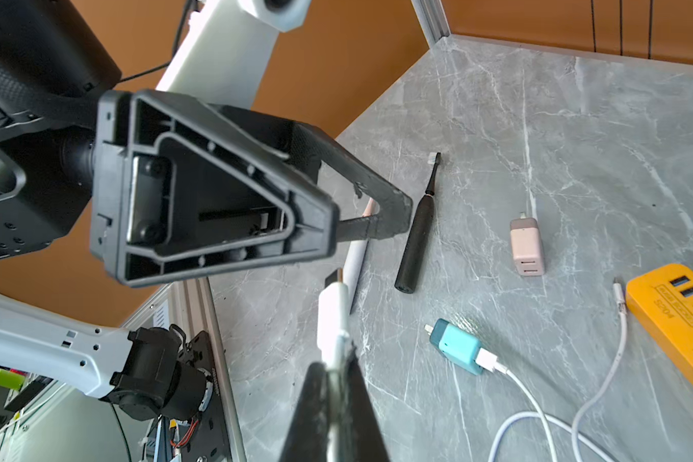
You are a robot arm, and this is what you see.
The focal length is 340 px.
the pink adapter @ (527, 247) offset left or right of the jaws (centimeters; count left as positive):
-19.8
the pink adapter @ (527, 247) forward distance from tips along the approach axis (centimeters):
23.1
